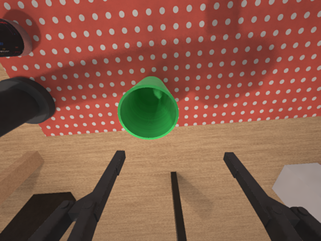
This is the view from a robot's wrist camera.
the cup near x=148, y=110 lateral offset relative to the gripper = 38 mm left
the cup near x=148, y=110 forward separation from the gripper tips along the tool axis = 113 mm
